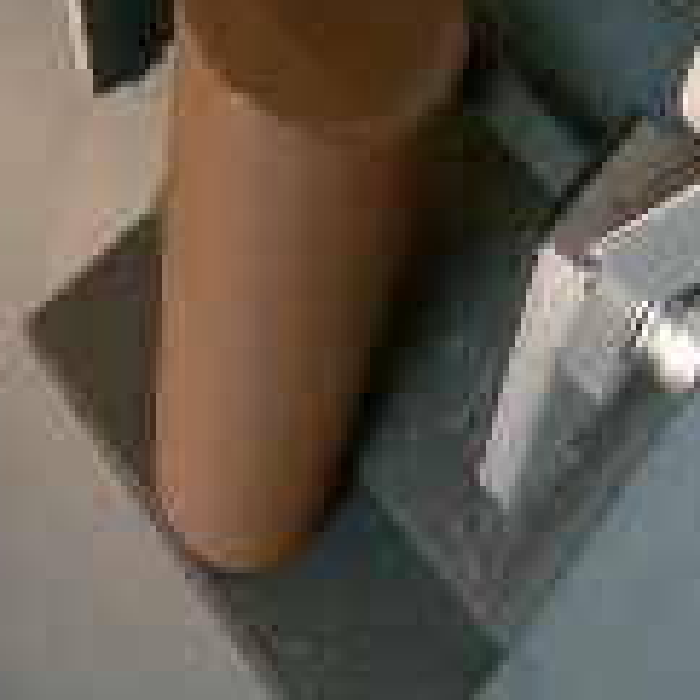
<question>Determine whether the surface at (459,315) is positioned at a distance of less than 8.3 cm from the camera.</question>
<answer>no</answer>
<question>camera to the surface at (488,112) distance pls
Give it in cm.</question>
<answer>13.9</answer>
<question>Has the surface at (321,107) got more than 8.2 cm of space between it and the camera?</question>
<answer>yes</answer>
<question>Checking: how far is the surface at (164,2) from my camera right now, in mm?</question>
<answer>163</answer>
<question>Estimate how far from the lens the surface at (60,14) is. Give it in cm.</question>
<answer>24.9</answer>
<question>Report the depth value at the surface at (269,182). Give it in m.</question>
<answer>0.119</answer>
